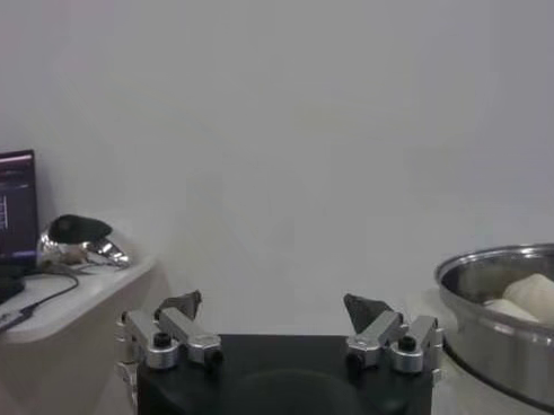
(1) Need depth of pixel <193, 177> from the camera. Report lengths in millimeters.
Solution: About 760 millimeters.
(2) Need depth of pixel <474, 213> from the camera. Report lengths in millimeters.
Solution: About 701 millimeters.
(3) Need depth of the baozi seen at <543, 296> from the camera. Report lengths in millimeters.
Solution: About 452 millimeters.
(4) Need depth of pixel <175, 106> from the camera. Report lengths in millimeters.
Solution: About 754 millimeters.
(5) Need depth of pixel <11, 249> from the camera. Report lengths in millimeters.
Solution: About 774 millimeters.
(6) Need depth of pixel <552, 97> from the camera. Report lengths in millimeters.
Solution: About 661 millimeters.
